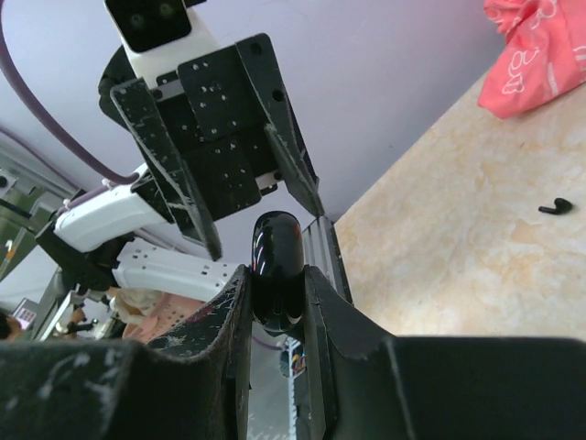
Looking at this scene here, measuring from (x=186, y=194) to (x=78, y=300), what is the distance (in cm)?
58.8

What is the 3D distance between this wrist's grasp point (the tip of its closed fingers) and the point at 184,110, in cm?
13.7

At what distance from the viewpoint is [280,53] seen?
0.643m

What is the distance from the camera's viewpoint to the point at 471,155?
20.55 inches

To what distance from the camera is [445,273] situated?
442mm

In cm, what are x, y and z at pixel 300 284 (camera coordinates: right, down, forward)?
(0.3, 2.3, 13.3)

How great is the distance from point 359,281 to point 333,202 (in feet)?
0.898

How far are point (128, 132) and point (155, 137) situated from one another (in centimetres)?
56.8

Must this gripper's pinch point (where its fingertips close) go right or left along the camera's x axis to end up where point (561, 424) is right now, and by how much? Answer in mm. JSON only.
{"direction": "right", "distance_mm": 26}

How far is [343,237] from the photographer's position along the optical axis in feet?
2.262

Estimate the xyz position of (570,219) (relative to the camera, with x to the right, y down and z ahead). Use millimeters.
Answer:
(275, -3, 351)

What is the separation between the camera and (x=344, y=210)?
82.4 cm

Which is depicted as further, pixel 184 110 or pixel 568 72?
pixel 568 72

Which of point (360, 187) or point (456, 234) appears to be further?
point (360, 187)

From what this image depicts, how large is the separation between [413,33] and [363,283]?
0.450 meters

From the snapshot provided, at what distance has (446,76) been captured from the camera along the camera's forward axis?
0.672m

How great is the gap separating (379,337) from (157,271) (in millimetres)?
480

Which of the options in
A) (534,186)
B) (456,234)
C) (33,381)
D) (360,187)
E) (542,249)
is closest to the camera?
(33,381)

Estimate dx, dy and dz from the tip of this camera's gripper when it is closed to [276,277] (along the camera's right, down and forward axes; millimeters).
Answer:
(-2, -1, -19)

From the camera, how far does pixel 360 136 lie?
2.398ft

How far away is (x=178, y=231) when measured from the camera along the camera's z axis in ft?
2.596

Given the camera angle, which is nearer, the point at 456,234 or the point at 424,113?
the point at 456,234

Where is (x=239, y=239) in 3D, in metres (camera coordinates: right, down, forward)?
(-0.127, 0.040, 0.856)

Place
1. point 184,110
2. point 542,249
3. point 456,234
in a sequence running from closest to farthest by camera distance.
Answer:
point 184,110 < point 542,249 < point 456,234

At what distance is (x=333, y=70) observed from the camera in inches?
26.09

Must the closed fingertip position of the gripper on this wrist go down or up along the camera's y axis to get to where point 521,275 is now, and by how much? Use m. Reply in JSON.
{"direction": "down", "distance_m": 0.033}

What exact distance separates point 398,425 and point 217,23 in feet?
2.283
